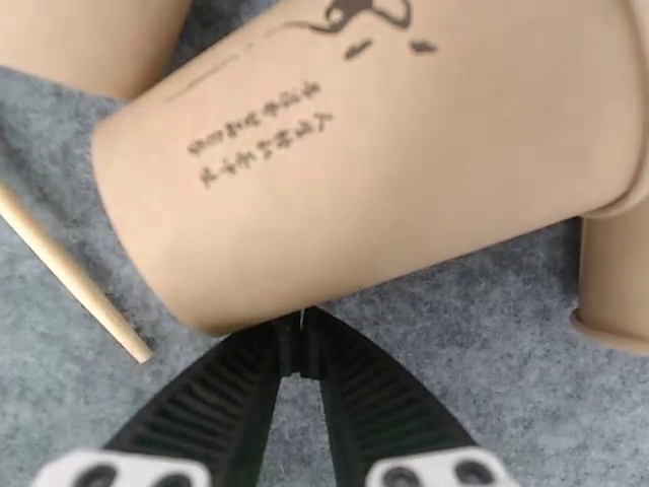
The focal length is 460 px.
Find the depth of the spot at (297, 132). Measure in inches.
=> 3.0
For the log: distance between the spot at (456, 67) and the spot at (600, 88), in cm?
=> 2.3
